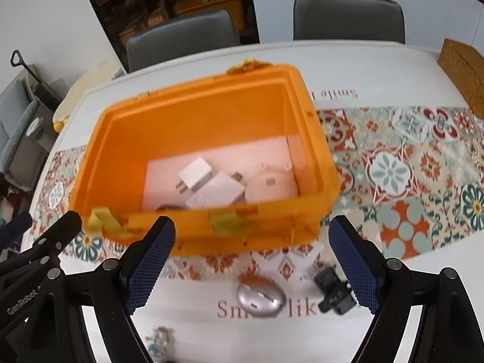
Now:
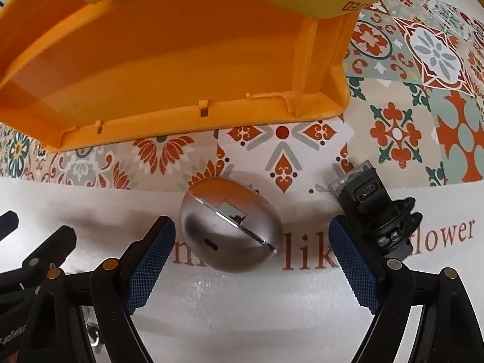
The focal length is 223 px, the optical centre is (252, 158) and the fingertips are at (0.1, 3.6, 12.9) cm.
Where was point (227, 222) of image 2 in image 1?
[259, 295]
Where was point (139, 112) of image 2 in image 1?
[207, 241]
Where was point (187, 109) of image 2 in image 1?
[235, 241]
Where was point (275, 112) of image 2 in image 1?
[281, 242]
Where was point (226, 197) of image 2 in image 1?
[257, 283]
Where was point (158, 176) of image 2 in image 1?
[219, 274]
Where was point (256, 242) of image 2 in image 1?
[273, 304]
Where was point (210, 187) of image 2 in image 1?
[249, 279]
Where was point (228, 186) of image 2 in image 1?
[258, 278]
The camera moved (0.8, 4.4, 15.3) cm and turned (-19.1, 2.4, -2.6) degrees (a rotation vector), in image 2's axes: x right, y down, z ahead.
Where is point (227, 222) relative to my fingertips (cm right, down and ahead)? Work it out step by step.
Same point in image 1: (259, 295)
Lens distortion: too large to triangulate
Depth by eye ≈ 11.3 cm
Right of the camera = (x - centre x) × depth / focal length = (227 - 252) × 11.3 / 223 = -1.3 cm
Down from the camera = (y - centre y) × depth / focal length = (222 - 158) × 11.3 / 223 = 3.2 cm
Offset = (right, down, depth) - fingertips = (-1.3, 3.2, 11.3) - (0.1, 3.6, 12.9) = (-1.4, -0.4, -1.6) cm
Between the fingers? yes
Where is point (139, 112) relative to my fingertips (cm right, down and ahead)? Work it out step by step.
Same point in image 1: (207, 241)
Lens distortion: too large to triangulate
Depth by eye ≈ 14.8 cm
Right of the camera ≈ -8.4 cm
Down from the camera ≈ -3.4 cm
Offset = (right, down, depth) - fingertips = (-8.4, -3.4, 14.8) - (0.1, 3.6, 12.9) = (-8.5, -7.0, 1.9) cm
Between the fingers? no
